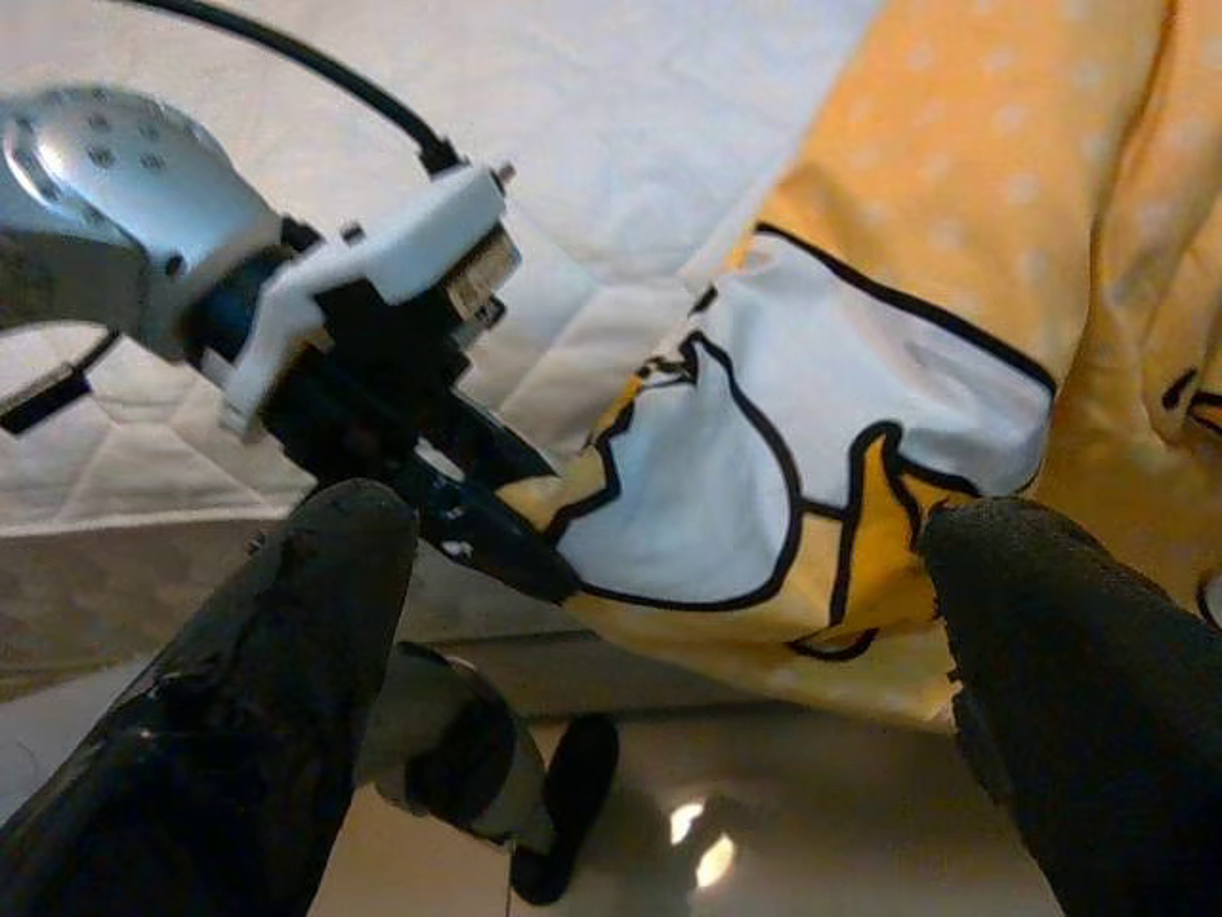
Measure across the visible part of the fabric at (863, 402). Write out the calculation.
Real span ≈ 27.2 cm
Edges: (863, 44), (863, 711)
Span in the image = 711 - 44 = 667 px
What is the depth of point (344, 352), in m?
0.224
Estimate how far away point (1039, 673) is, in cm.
7.7
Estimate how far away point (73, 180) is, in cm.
20.9
